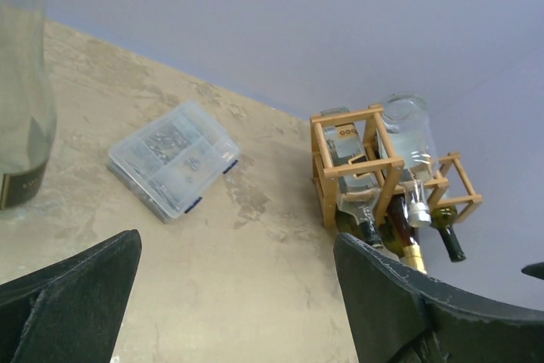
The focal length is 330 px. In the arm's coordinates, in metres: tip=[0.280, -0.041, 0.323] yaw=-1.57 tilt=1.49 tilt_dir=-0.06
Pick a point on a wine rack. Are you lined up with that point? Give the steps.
Wine rack: pixel (387, 166)
Where the gripper would land, going straight down: (81, 345)
Gap right in the picture ≈ 0.335 m
Gap up in the picture ≈ 0.260 m
Picture right, in the arm's axes = (cos(yaw), sin(yaw)) = (cos(-1.57), sin(-1.57)) = (0.001, -1.000)
Picture up, in the arm's axes = (-sin(yaw), cos(yaw)) = (1.000, 0.001)
Move = gap right * picture right + gap up * picture up = 0.335 * (0.001, -1.000) + 0.260 * (1.000, 0.001) = (0.260, -0.335) m
Target = tip + move = (0.280, -0.041) + (0.260, -0.335) = (0.540, -0.376) m
Distance to move = sqrt(0.260^2 + (-0.335)^2) = 0.424 m
Lined up (within 0.02 m)? 0.424 >= 0.02, so no
